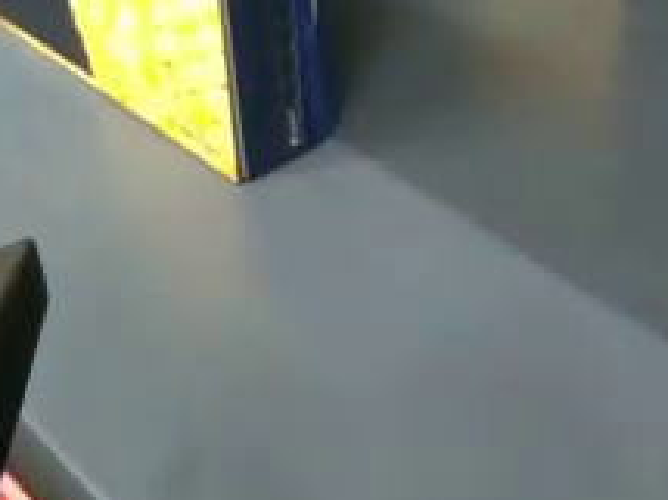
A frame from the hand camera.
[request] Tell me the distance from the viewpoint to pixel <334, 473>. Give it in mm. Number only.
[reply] 240
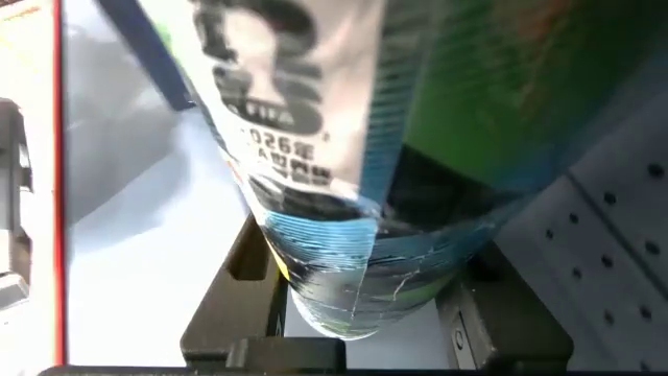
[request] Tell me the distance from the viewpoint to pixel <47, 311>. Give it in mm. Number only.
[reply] 218
